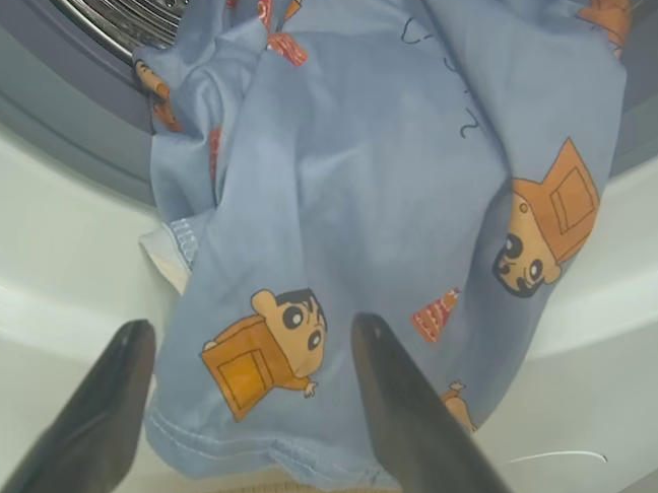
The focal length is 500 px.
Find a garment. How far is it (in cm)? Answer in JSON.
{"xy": [386, 76], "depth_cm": 16.3}
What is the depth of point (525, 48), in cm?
16.3
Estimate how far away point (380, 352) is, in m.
0.09
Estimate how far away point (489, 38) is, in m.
0.17
